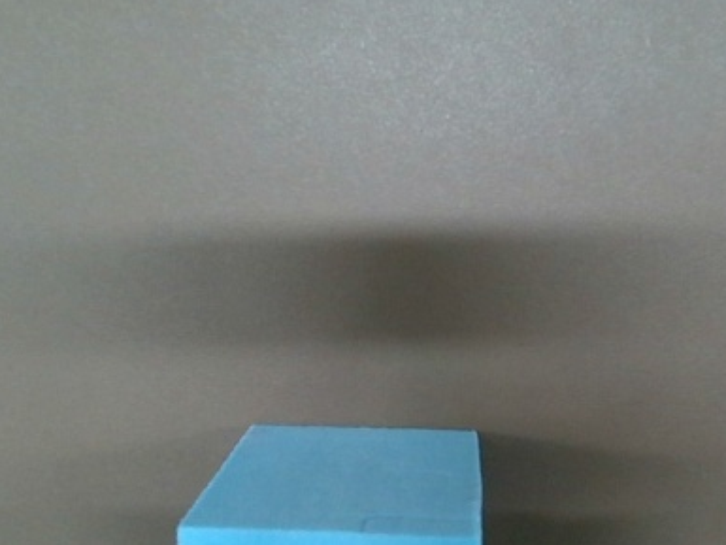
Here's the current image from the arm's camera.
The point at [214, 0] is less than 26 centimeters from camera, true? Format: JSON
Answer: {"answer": true}
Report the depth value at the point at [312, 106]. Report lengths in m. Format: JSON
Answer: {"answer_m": 0.175}
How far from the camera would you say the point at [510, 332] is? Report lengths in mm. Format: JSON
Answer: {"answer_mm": 181}
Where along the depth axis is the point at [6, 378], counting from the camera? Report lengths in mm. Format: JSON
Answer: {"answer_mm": 197}
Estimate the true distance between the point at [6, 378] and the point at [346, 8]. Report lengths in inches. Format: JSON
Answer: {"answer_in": 5.0}
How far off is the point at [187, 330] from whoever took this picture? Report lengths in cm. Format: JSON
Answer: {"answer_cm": 18.9}
